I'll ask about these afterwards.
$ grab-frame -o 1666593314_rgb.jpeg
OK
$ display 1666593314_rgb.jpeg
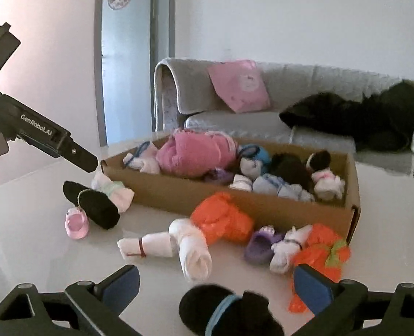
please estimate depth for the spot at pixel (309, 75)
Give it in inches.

63.2

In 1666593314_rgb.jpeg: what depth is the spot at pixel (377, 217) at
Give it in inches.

11.7

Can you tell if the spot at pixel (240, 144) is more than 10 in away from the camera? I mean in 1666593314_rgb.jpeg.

yes

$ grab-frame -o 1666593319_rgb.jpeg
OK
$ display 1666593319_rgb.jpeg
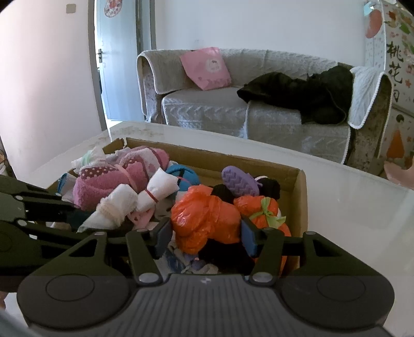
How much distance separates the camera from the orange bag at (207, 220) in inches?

5.4

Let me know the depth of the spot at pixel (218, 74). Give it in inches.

53.3

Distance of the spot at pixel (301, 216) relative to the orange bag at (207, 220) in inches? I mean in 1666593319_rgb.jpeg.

3.8

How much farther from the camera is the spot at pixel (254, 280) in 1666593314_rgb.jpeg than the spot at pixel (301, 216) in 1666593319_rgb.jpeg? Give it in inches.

1.4

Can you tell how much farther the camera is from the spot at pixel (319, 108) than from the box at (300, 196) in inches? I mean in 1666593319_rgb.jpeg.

24.9

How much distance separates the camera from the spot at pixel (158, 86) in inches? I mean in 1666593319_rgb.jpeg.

46.8

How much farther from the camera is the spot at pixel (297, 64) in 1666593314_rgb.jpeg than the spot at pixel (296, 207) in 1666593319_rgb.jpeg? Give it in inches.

58.2

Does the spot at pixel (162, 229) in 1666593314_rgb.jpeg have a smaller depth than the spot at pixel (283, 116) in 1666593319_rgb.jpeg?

yes

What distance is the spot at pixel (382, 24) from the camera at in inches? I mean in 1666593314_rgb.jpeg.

52.6

